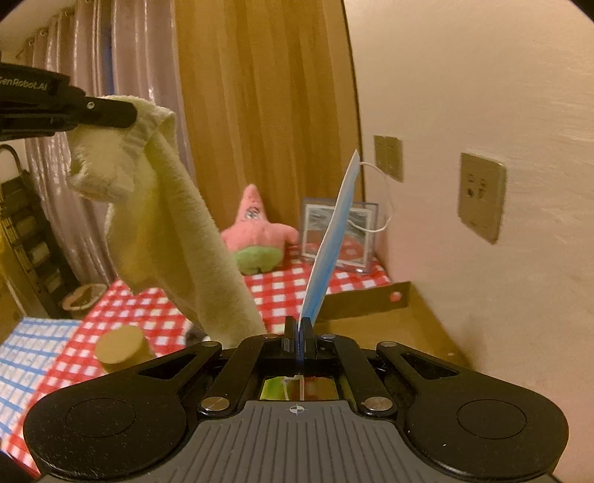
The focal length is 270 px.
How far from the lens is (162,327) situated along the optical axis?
1.942ft

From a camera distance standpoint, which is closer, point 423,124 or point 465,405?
point 465,405

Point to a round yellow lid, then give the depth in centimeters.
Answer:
[120,344], 34.7 centimeters

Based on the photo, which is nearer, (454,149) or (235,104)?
(454,149)

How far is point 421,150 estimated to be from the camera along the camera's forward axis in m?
0.398

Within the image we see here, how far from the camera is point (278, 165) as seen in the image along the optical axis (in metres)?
0.782

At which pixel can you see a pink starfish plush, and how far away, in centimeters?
(255, 230), 72.0 centimeters

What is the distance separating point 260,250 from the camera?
0.718 metres

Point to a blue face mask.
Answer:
[334,238]

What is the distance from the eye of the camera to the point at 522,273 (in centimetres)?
20.6

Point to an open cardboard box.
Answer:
[419, 327]

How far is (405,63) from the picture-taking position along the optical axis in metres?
0.360

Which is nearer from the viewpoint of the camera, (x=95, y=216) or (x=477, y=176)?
(x=477, y=176)

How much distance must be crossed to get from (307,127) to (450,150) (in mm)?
511

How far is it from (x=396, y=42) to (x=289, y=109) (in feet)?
1.312

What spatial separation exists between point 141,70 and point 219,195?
4.282ft

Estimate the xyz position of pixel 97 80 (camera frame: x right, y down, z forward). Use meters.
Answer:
(-1.289, -1.139, 1.165)

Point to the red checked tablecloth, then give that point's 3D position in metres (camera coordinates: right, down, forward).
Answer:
(281, 293), at (-0.037, 0.087, 0.666)

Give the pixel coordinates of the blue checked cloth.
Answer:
[26, 356]

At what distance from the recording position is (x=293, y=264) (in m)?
0.780

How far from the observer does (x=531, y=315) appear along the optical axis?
190 mm

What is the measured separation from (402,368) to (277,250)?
682 mm

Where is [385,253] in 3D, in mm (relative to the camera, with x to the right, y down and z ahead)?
(230, -9, 693)
